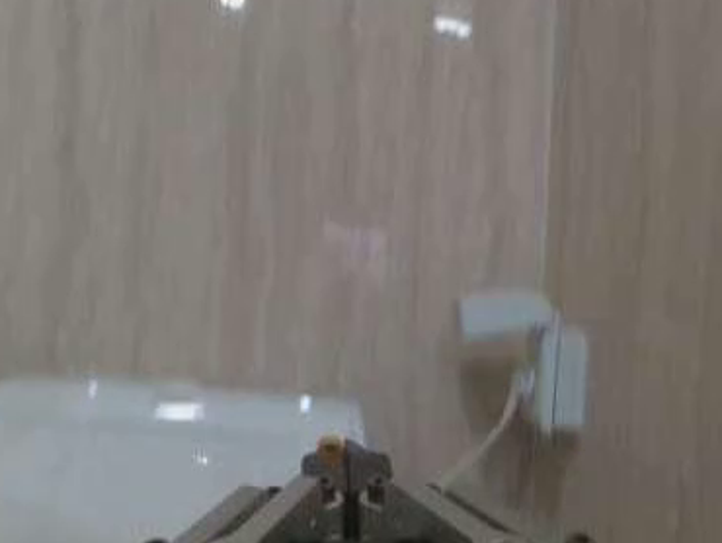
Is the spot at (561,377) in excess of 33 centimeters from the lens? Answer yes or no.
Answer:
yes
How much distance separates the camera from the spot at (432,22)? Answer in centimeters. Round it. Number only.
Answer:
84
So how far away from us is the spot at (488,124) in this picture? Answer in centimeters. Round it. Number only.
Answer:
83
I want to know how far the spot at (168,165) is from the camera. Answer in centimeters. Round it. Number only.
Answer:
79
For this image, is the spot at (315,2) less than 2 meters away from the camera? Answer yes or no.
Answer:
yes
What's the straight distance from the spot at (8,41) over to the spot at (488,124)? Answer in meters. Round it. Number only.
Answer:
0.63
